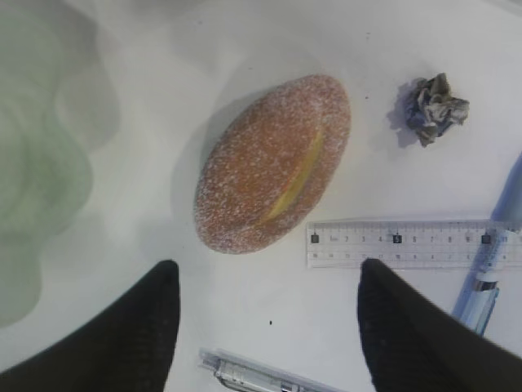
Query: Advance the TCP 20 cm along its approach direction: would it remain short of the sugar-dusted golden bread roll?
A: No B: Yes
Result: A
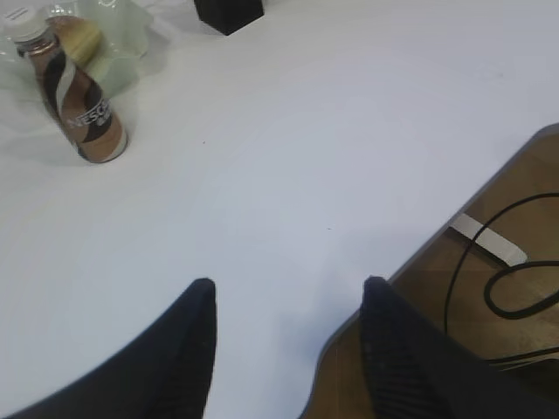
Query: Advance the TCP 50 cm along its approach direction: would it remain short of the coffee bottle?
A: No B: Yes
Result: A
